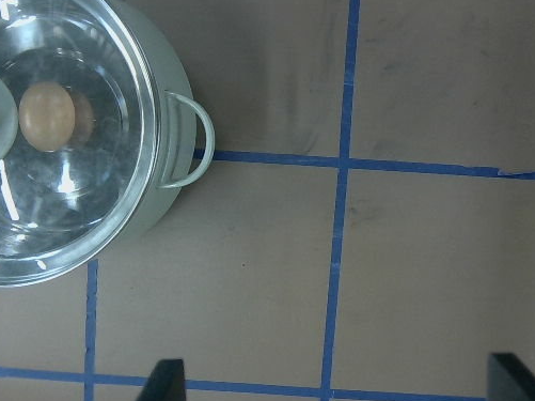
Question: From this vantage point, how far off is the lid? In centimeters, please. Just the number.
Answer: 40.3

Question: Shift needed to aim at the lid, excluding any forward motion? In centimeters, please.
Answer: 21.0 to the left and 8.8 up

